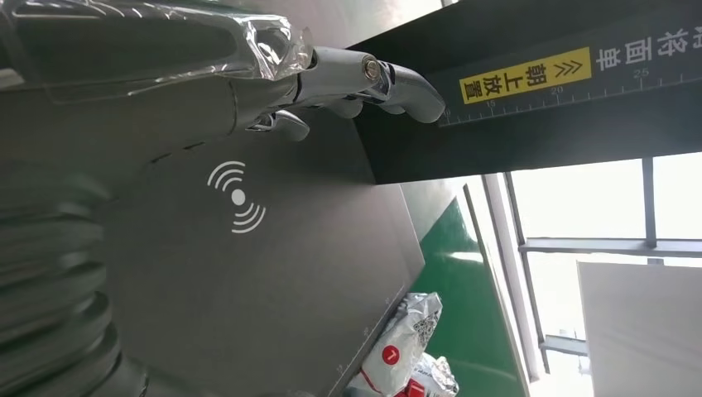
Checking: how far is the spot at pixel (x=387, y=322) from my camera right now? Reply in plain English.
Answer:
It's roughly 15.9in from the lens.
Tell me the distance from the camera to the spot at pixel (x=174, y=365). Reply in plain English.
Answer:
Approximately 8.3in.
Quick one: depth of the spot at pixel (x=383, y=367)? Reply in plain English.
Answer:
About 14.2in.
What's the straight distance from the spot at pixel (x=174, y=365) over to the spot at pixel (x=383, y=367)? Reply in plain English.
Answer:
It comes to 8.5in.
